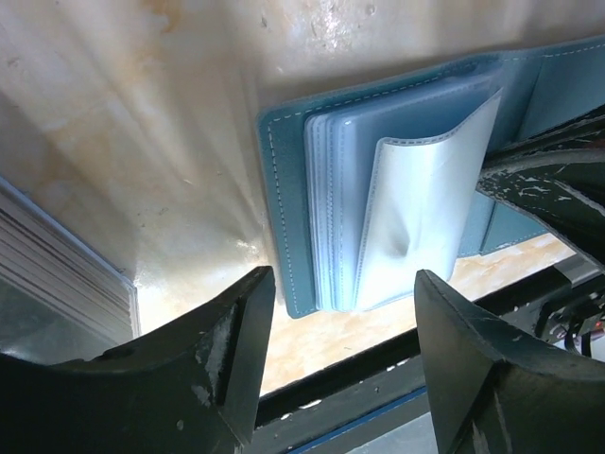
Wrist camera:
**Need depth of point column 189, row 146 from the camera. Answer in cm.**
Approximately 12.0 centimetres

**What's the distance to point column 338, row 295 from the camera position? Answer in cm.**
Approximately 16.8 centimetres

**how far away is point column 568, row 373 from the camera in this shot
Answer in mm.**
Approximately 56 millimetres

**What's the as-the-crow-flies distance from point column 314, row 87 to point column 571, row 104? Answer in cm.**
Approximately 10.4 centimetres

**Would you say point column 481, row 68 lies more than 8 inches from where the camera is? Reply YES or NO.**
NO

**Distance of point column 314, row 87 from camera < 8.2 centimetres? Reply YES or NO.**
NO

